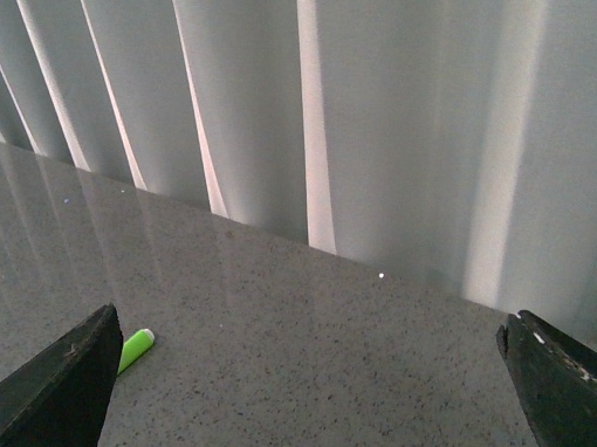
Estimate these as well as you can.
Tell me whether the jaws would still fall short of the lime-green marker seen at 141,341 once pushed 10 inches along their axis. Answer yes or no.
no
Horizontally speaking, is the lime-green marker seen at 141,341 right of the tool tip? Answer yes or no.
no
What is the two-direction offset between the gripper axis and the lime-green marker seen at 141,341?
left by 4.4 inches, down by 8.4 inches
